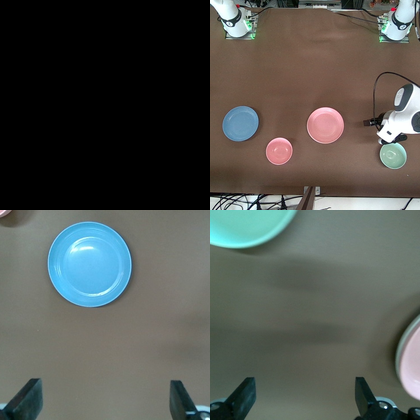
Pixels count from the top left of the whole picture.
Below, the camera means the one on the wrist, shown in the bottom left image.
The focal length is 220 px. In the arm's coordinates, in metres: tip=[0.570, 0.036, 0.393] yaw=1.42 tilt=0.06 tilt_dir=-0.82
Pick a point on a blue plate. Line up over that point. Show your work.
Blue plate: pixel (90, 264)
Where the gripper would land: (122, 304)
Gap right in the picture ≈ -0.077 m
Gap up in the picture ≈ 0.100 m
Picture right, in the arm's axes = (cos(yaw), sin(yaw)) = (cos(1.42), sin(1.42)) = (0.150, 0.989)
Picture up, in the arm's axes = (-sin(yaw), cos(yaw)) = (-0.989, 0.150)
Move = gap right · picture right + gap up · picture up = -0.077 · (0.150, 0.989) + 0.100 · (-0.989, 0.150) = (-0.110, -0.061) m
Goal = tip + move = (0.570, 0.036) + (-0.110, -0.061) = (0.460, -0.025) m
Distance to move = √((-0.110)² + (-0.061)²) = 0.126 m
Lined up before moving (within 0.02 m)? 0.126 ≥ 0.02, so no
